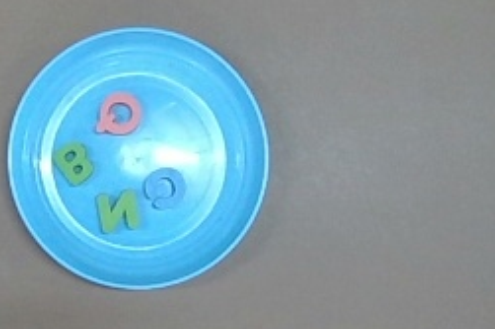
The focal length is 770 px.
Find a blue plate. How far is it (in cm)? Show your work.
Location: (223, 97)
Endpoints: (139, 28), (139, 290)
Size in pixels = 290 - 28 = 262 px
True size ≈ 19.9 cm
Distance from the camera = focal length · true size / size in pixels = 770 · 19.9 / 262 = 58.5 cm
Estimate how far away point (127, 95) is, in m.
0.59
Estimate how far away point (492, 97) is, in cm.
59.9
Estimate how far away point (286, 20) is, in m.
0.60
